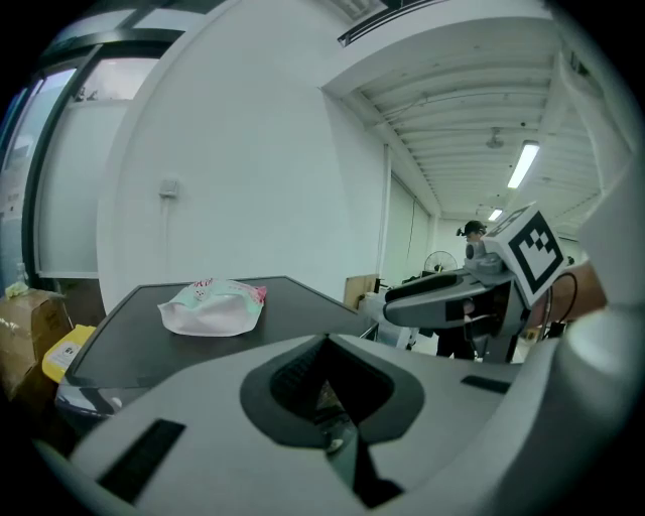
Which would the camera see as farther away: the spot at x=369, y=187 or the spot at x=240, y=179? Reply in plain English.
Answer:
Of the spot at x=369, y=187 and the spot at x=240, y=179, the more remote from the camera is the spot at x=369, y=187.
Do you think the spot at x=248, y=217 or the spot at x=450, y=244 is closer to the camera? Reply in plain English.
Answer:
Looking at the spot at x=248, y=217 and the spot at x=450, y=244, what sits nearer the lens is the spot at x=248, y=217.
Is distance camera to the spot at x=233, y=277 smaller than 0.4 m? Reply YES or NO.
Answer:
NO
Please report the distance between the lens and the spot at x=392, y=340. [m] Reply in plain English.
Answer:
In this image, the depth of the spot at x=392, y=340 is roughly 1.28 m.
